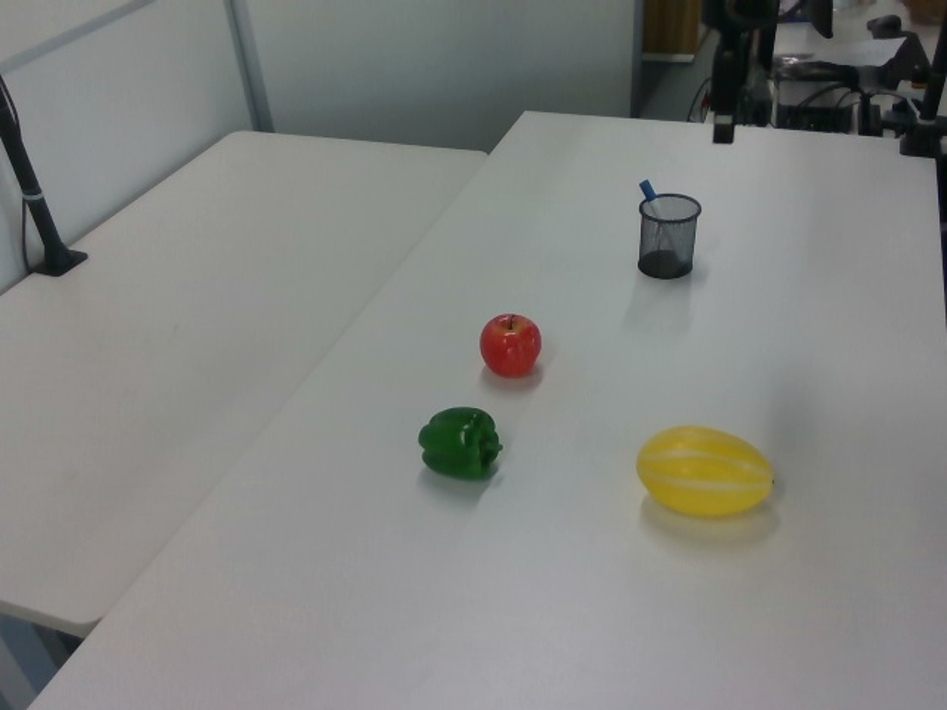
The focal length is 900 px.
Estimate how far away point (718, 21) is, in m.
0.901
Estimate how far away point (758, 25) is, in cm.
89.4
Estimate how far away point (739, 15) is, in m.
0.888
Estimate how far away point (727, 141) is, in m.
0.952
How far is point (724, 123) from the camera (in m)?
0.939
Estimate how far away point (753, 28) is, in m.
0.895
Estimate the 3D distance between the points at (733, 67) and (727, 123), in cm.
6.6
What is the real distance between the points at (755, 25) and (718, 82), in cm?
6.4
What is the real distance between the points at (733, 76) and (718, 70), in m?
0.016
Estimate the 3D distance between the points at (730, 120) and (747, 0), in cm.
11.8
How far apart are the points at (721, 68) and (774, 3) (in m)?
0.082
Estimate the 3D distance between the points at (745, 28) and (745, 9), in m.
0.019
